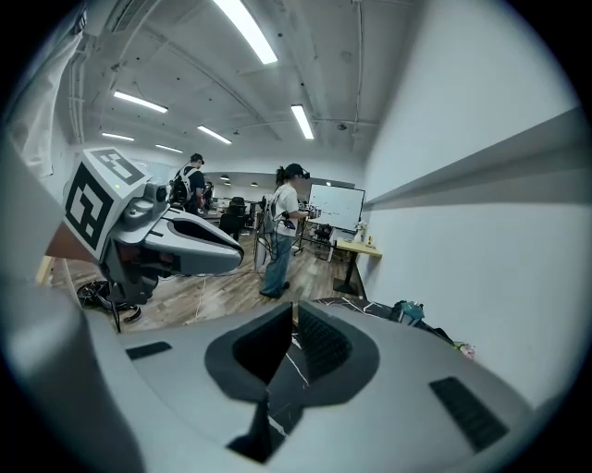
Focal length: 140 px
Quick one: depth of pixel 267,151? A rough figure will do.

4.0m

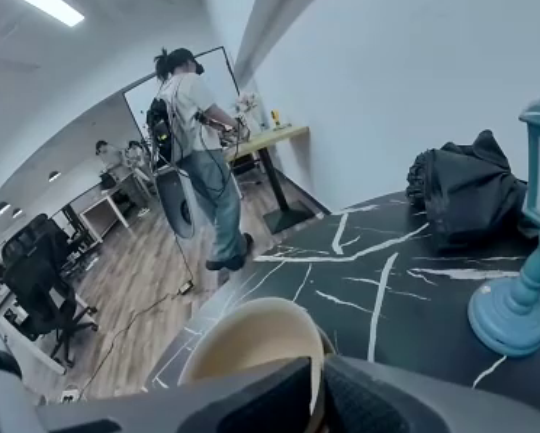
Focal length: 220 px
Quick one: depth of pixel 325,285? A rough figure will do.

0.2m

